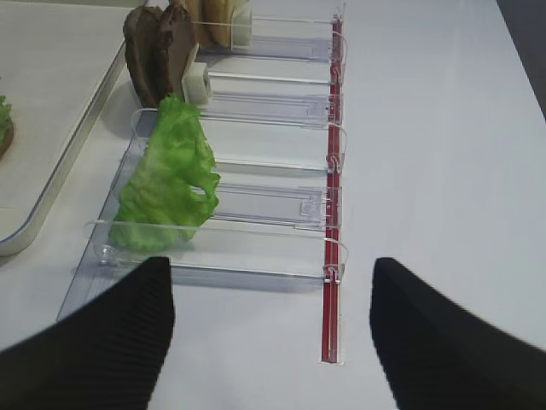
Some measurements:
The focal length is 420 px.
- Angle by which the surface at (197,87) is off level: 84°
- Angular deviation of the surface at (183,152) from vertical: 52°
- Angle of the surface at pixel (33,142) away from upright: 89°
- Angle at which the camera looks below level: 55°
